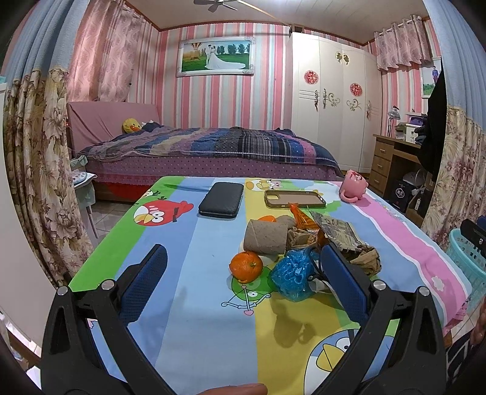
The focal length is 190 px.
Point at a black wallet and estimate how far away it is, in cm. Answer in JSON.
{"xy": [222, 199], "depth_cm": 41.8}
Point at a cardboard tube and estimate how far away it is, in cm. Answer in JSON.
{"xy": [266, 241], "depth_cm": 23.1}
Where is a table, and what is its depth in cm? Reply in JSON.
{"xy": [194, 261], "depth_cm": 25.2}
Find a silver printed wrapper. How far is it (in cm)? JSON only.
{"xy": [337, 231], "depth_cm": 27.0}
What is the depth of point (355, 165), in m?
2.559
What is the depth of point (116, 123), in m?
1.818
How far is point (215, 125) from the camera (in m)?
3.031
